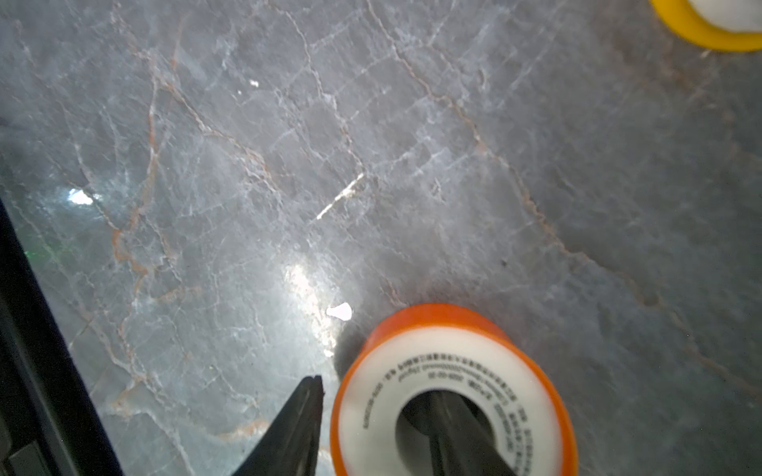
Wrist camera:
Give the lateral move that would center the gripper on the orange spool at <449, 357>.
Right by 2.3 cm
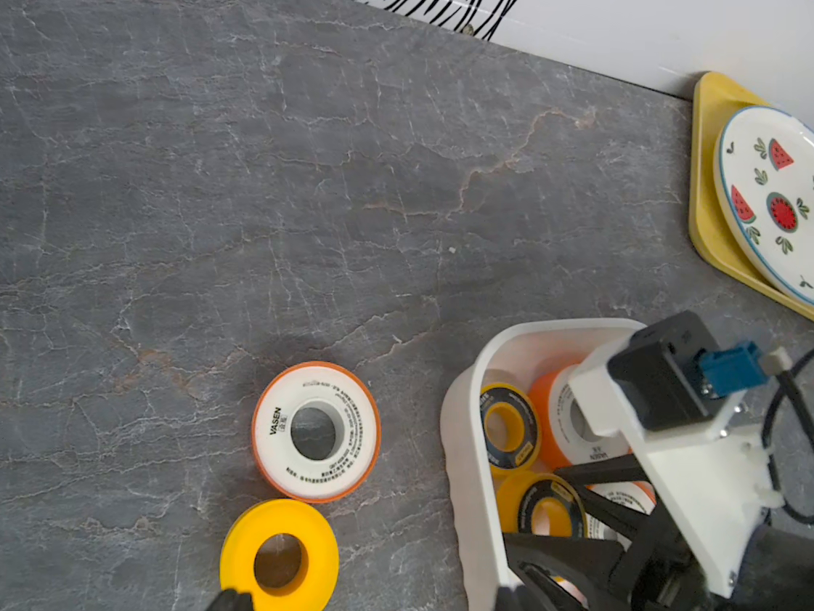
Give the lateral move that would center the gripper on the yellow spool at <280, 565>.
Left by 4.9 cm
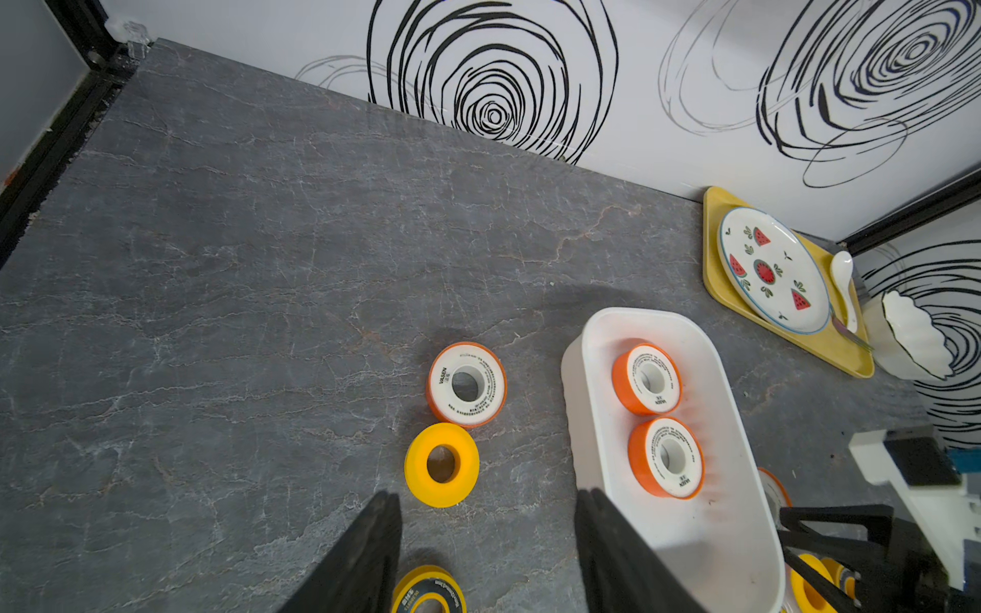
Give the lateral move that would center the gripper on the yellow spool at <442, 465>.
Left by 3.8 cm
